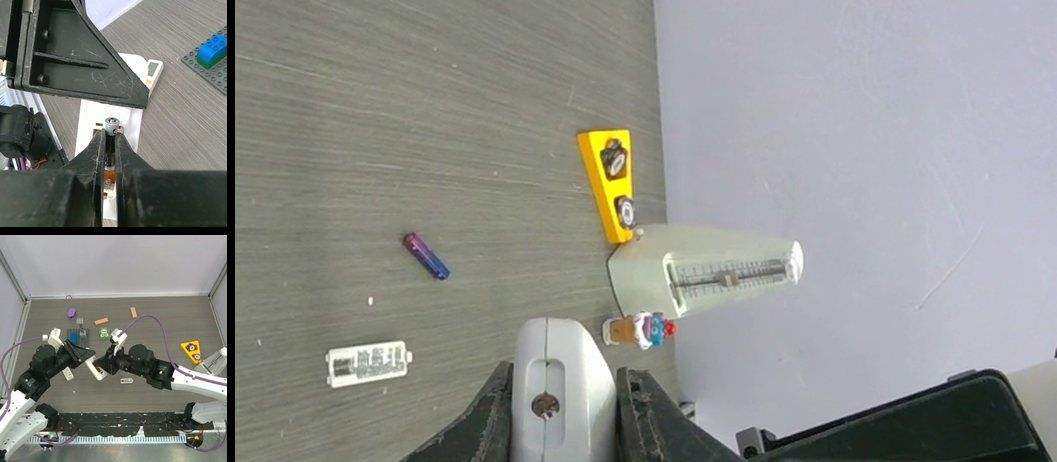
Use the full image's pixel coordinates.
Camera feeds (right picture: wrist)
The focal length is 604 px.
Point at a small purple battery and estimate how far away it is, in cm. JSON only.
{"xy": [426, 256], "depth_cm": 43.7}
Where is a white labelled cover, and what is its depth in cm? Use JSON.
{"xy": [369, 363], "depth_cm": 39.7}
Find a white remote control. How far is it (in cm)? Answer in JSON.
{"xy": [561, 448], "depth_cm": 10.5}
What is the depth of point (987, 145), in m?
0.689
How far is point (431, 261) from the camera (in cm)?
44.3
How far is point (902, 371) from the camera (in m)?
0.750
